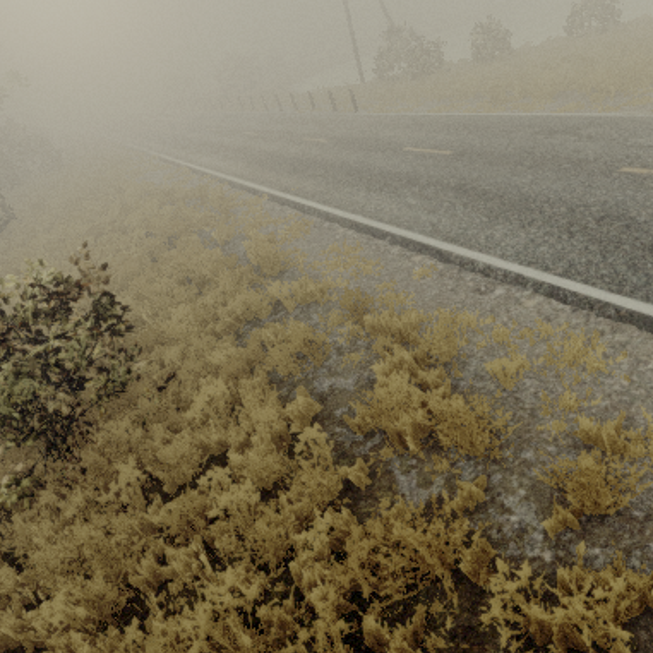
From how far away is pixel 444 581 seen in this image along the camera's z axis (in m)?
4.10

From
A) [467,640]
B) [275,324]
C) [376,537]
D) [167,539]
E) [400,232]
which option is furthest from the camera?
[400,232]

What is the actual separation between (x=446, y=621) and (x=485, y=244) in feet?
20.3

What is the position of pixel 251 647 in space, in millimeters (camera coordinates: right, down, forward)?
(-544, 2455, 4398)

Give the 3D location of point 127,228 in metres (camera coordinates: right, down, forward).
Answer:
(-5.98, -3.05, 18.01)

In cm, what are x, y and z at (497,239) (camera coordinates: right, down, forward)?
(289, -147, 884)

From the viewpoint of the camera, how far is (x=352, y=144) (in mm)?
18352

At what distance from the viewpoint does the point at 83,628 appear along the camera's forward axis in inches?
208

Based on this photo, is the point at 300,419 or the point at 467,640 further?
the point at 300,419

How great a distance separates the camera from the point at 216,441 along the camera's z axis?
7.04 meters

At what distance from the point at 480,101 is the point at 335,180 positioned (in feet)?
27.4

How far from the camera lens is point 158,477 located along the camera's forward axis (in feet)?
22.4

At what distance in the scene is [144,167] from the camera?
96.5 ft

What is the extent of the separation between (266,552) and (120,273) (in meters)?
9.47

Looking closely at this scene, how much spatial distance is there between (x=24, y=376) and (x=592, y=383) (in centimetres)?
636

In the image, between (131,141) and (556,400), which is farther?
(131,141)

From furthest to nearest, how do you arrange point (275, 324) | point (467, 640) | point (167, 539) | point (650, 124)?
point (650, 124) > point (275, 324) > point (167, 539) > point (467, 640)

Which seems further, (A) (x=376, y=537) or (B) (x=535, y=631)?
(A) (x=376, y=537)

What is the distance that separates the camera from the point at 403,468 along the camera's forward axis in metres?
5.54

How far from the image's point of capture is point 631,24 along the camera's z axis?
2353 centimetres

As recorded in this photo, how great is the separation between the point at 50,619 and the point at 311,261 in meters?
7.51

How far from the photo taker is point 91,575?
5.60 meters

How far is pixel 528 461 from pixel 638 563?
4.33 feet
